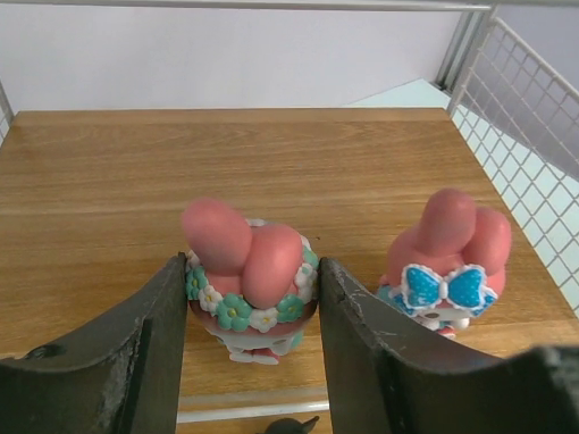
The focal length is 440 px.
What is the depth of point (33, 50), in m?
0.41
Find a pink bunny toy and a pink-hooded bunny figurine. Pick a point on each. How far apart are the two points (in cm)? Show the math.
Pink bunny toy: at (446, 263), depth: about 15.2 cm
Pink-hooded bunny figurine: at (250, 268), depth: about 12.7 cm
Offset in the image plane: about 6.7 cm
Depth offset = 15.2 - 12.7 = 2.5 cm
Straight-line distance = sqrt(offset in the image plane^2 + depth offset^2) = sqrt(6.7^2 + 2.5^2) = 7.2 cm
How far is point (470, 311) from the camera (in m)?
0.15
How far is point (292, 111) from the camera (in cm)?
29.8
